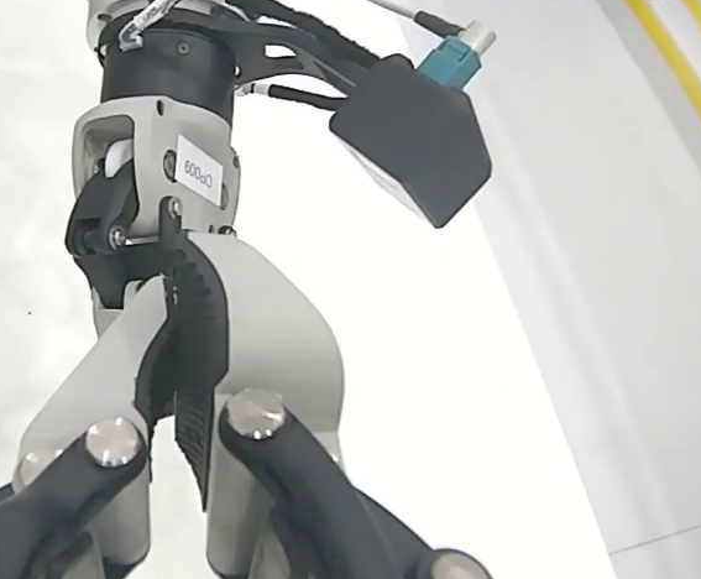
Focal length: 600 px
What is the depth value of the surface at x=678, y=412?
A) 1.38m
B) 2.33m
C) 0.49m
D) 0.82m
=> A
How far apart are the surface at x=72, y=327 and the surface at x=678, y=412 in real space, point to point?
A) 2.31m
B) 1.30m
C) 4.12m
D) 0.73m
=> B
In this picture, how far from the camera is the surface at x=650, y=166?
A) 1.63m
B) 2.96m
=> A
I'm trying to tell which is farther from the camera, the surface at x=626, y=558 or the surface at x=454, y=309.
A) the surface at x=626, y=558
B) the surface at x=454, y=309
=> A
